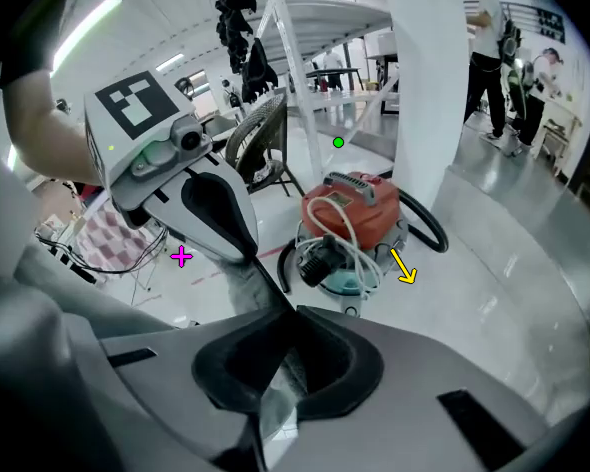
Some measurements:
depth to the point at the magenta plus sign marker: 101 cm
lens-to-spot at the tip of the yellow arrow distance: 56 cm
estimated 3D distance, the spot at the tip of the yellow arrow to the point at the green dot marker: 122 cm
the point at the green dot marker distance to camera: 119 cm
